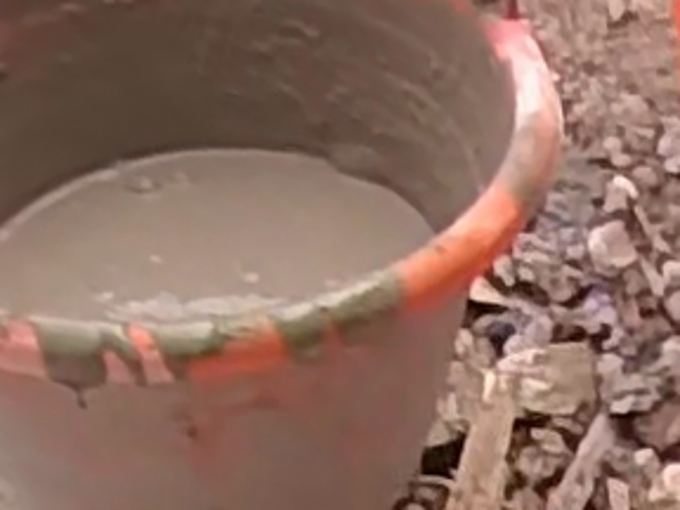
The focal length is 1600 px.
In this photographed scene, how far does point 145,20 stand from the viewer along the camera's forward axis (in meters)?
0.612

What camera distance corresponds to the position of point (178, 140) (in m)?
0.635

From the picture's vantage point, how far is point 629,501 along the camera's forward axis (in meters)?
0.764

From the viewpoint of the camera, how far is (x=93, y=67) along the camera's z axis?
24.18 inches

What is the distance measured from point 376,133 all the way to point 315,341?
18.0 cm

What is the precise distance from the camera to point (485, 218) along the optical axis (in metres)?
0.462

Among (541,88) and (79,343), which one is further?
(541,88)

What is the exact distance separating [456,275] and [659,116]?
1.617 ft

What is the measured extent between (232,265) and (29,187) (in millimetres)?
82

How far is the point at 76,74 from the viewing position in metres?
0.613

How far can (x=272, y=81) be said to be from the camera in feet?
2.029

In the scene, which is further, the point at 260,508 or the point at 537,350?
the point at 537,350

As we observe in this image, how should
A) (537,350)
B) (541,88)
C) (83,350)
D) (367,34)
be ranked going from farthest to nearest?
1. (537,350)
2. (367,34)
3. (541,88)
4. (83,350)

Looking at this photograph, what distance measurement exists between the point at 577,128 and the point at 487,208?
460 mm

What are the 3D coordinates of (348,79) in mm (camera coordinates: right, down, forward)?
(3, -66, 604)

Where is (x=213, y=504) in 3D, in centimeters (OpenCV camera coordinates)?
(-4.0, 7.9, 51.7)

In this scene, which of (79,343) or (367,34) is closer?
(79,343)

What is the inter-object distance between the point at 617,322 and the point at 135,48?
1.054ft

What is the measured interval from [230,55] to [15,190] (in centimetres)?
9.4

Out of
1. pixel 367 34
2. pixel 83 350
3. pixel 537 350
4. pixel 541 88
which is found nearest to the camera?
pixel 83 350

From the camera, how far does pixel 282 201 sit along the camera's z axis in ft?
2.040

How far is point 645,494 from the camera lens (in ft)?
2.510

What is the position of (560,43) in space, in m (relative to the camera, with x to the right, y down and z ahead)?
(0.133, -0.128, 0.960)
